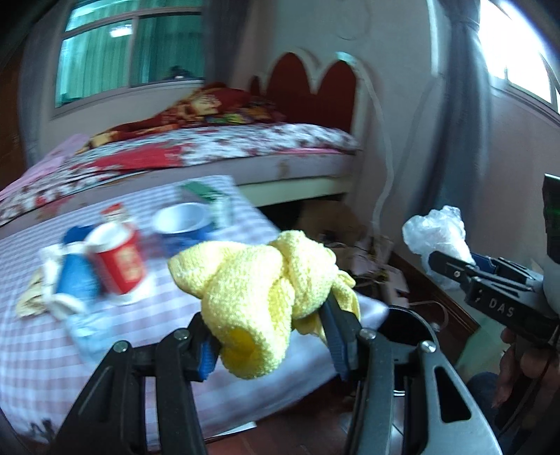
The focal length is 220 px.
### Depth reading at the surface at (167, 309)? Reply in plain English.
Roughly 20.4 centimetres.

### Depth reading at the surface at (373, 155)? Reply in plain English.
Roughly 89.5 centimetres.

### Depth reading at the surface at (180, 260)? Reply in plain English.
Roughly 9.3 centimetres.

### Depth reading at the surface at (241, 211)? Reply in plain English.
Roughly 38.8 centimetres.

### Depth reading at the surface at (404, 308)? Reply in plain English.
Roughly 44.5 centimetres.

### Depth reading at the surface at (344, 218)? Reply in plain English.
Roughly 101.2 centimetres.

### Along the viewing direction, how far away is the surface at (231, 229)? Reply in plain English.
Approximately 34.0 centimetres.

